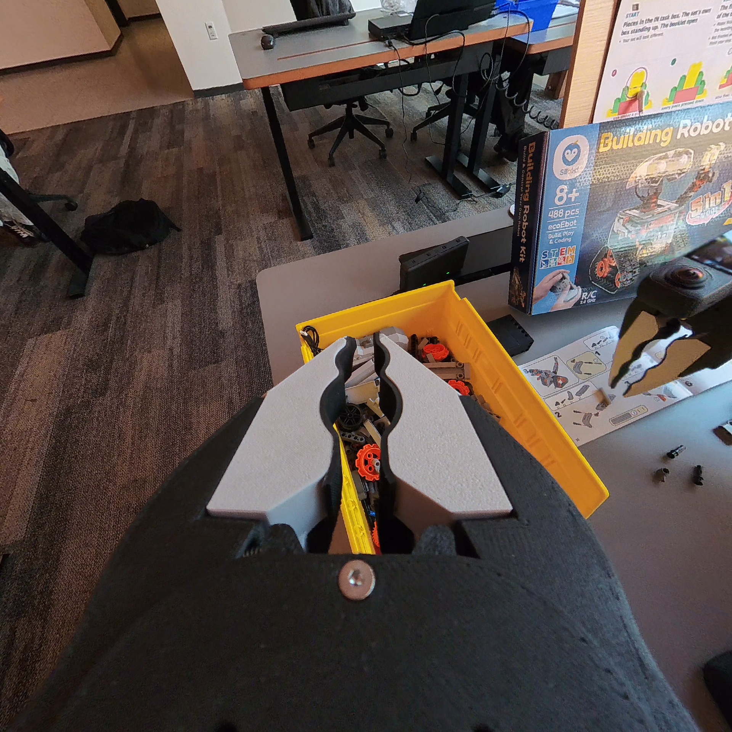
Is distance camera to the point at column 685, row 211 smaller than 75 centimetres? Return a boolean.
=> true
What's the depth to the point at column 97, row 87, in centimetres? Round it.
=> 376 centimetres
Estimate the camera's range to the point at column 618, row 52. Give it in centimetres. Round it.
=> 38 centimetres
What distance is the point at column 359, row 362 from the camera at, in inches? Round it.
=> 16 inches
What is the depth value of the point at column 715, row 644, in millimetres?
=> 272 millimetres
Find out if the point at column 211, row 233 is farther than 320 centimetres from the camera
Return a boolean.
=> false
